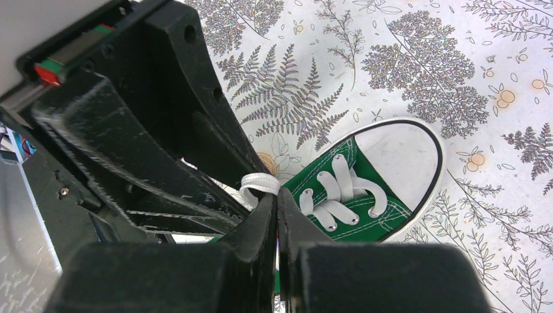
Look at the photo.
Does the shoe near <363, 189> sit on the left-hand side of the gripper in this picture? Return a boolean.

false

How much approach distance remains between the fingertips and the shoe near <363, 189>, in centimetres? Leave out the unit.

3.6

